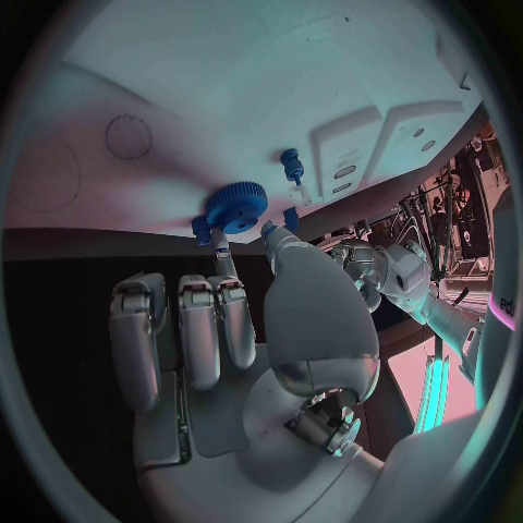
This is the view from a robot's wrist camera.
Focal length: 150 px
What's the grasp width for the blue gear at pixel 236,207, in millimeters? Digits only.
55
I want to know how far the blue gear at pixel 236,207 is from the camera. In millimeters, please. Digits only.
124
